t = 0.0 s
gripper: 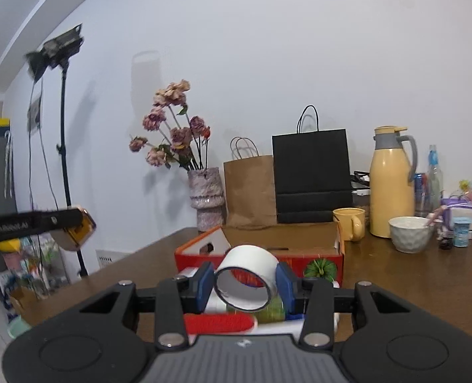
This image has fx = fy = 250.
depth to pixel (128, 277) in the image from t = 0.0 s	0.548 metres
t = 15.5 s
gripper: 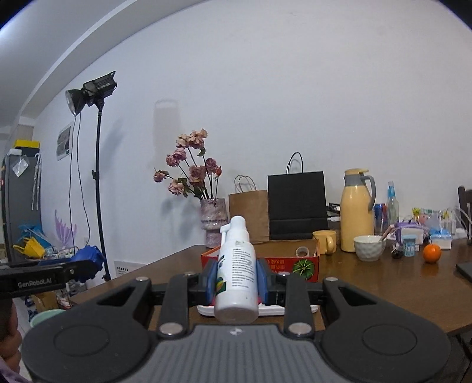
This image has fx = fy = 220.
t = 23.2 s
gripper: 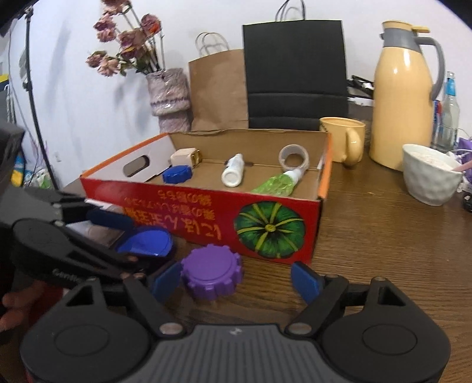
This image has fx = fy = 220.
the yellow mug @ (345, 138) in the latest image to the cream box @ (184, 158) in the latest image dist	0.302 metres
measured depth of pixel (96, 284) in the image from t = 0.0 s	0.511 metres
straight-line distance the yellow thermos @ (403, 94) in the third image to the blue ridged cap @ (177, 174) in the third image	0.434 metres
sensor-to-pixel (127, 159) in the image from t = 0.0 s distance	1.189 metres
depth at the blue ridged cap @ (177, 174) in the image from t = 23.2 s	0.358 metres
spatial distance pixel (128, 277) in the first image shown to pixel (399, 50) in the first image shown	1.180 metres
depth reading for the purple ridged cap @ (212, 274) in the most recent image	0.169 metres
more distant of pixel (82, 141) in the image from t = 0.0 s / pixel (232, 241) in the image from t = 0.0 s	Pixel (82, 141) in the image from t = 0.0 s
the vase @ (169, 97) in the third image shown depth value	0.580 metres
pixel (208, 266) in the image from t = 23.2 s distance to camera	0.177 metres
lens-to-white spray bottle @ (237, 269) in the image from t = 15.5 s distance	0.126 metres
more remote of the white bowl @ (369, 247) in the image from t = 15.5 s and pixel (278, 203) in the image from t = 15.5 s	Pixel (278, 203) in the image from t = 15.5 s
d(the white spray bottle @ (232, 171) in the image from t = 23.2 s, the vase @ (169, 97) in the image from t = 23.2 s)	0.440 metres
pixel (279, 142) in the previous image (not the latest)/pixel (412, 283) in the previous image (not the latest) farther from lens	Pixel (279, 142) in the previous image (not the latest)
